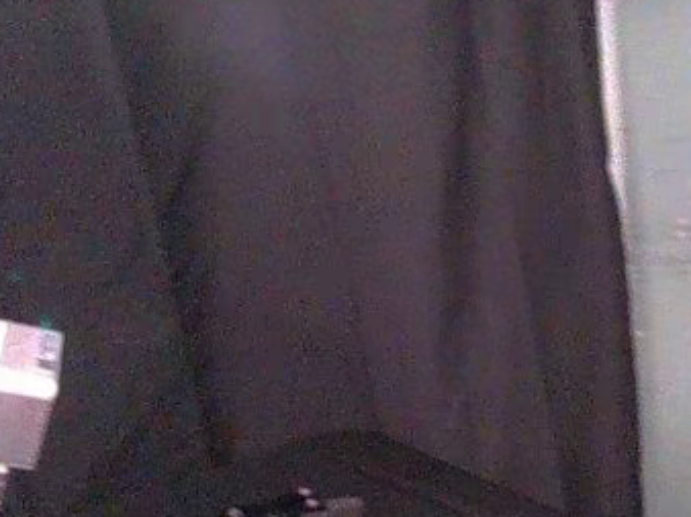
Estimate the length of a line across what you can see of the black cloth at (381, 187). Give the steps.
Physical size ≈ 47.1 cm
Opposite edges: (161, 212), (602, 162)
Size in pixels = √((602 - 161)² + (212 - 162)²) = 444 px
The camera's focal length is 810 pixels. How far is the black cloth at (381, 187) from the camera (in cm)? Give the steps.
Distance from the camera = focal length · physical size / size in pixels = 810 · 47.1 / 444 = 85.9 cm
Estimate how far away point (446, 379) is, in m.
0.941
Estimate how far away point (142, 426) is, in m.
0.821
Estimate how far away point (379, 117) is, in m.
0.852
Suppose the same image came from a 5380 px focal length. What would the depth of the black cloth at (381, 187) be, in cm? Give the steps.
Distance from the camera = focal length · physical size / size in pixels = 5380 · 47.1 / 444 = 570.7 cm
